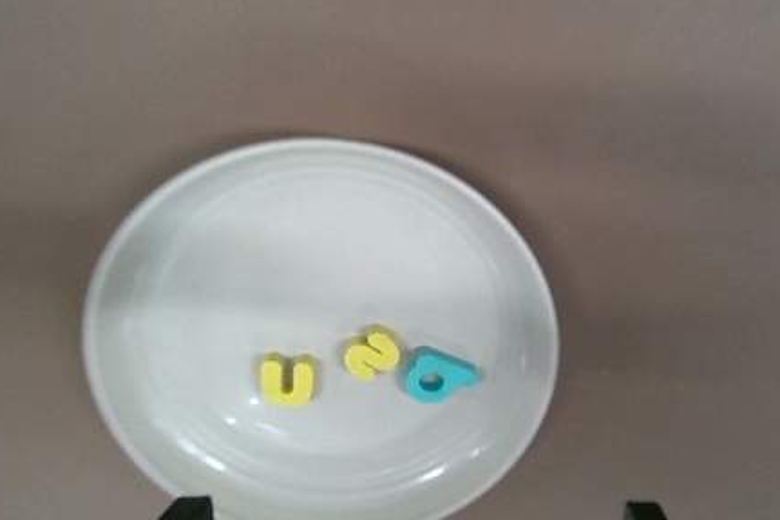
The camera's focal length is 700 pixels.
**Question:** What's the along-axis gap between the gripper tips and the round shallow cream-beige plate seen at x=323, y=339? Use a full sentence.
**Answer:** Along where the gripper points, the separation between its tips and the round shallow cream-beige plate seen at x=323, y=339 is 6.2 in.

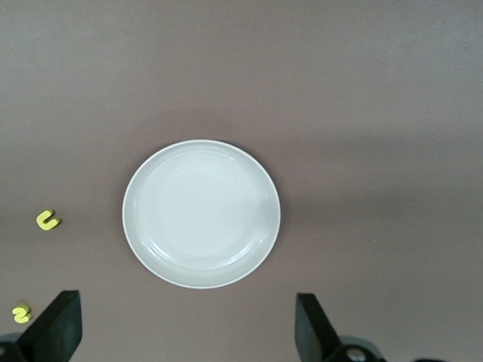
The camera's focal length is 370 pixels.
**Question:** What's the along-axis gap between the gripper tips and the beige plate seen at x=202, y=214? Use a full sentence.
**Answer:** Along where the gripper points, the separation between its tips and the beige plate seen at x=202, y=214 is 12.3 in.

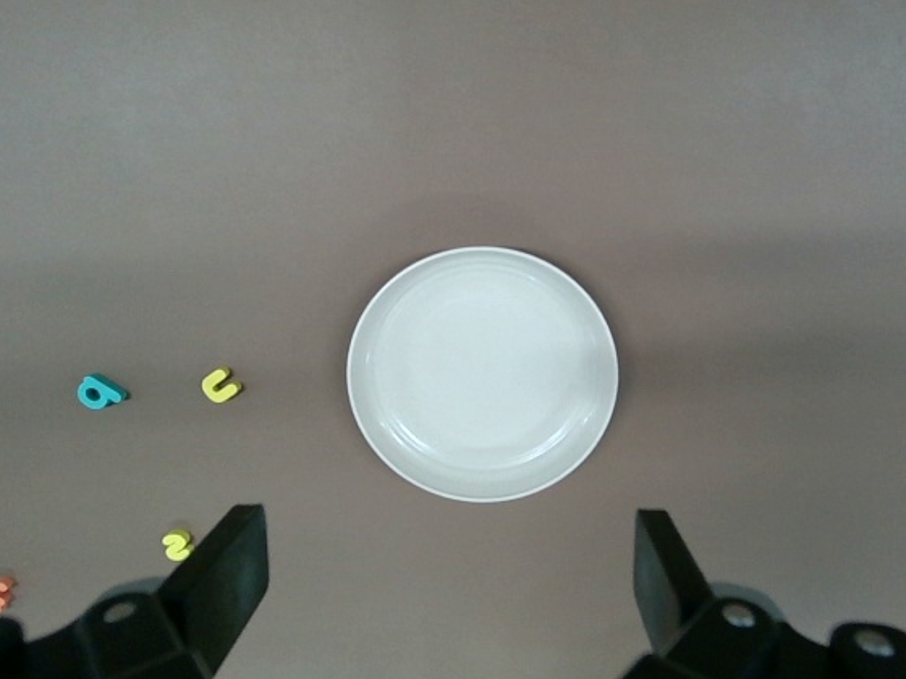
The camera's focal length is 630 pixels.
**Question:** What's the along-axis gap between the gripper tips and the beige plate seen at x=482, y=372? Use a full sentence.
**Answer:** Along where the gripper points, the separation between its tips and the beige plate seen at x=482, y=372 is 12.3 in.

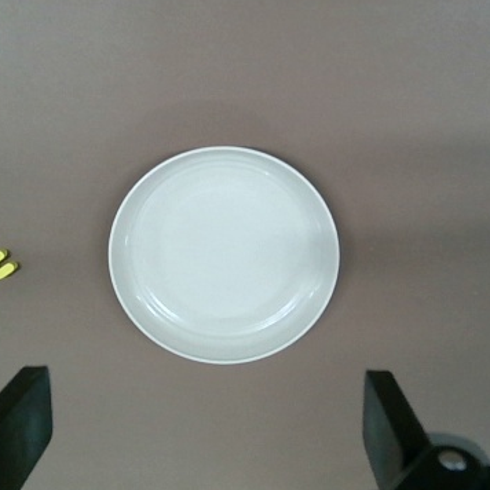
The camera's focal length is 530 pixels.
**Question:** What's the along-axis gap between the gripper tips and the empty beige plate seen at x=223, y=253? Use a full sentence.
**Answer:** Along where the gripper points, the separation between its tips and the empty beige plate seen at x=223, y=253 is 12.3 in.

